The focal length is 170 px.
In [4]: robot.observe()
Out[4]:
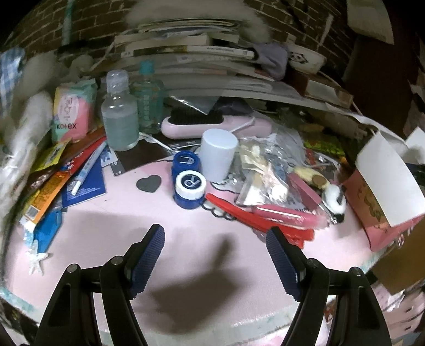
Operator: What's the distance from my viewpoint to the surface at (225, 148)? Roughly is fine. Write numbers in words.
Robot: seven inches
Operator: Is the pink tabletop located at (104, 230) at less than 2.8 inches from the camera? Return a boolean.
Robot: false
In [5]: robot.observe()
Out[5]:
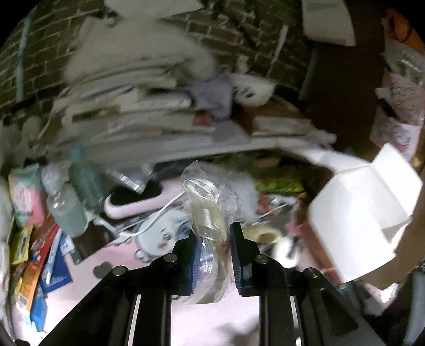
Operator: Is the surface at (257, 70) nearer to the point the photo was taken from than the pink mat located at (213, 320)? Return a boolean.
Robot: false
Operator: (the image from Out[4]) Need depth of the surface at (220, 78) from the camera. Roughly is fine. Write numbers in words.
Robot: ten inches
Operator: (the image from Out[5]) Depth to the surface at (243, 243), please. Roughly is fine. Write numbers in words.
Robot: four inches
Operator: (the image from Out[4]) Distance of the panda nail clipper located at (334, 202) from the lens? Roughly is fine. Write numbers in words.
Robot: seven inches
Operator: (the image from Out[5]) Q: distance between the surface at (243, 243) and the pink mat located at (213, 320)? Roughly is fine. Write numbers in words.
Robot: five inches
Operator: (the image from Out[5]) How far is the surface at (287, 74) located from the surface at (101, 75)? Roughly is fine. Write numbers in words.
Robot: twenty-eight inches
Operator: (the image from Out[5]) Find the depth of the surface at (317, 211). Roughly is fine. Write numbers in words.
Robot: eight inches
